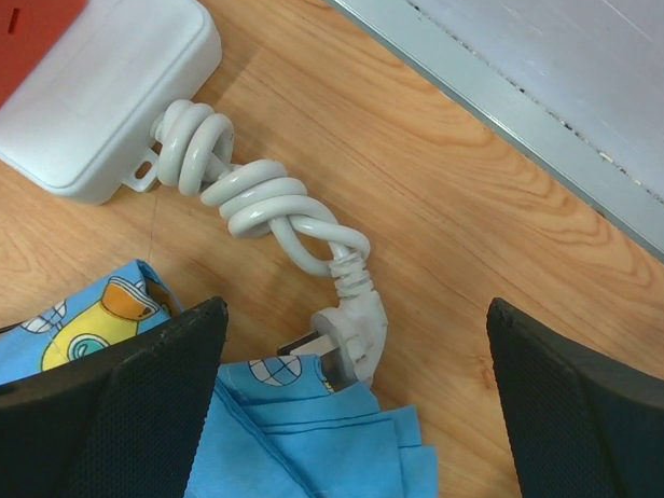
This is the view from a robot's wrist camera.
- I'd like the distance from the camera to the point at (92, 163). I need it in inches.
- around 6.0 inches
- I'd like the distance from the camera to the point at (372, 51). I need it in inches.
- around 7.5 inches
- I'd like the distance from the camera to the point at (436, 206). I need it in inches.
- around 7.6 inches
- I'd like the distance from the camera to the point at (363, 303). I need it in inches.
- around 6.6 inches
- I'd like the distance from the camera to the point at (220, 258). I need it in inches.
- around 7.3 inches
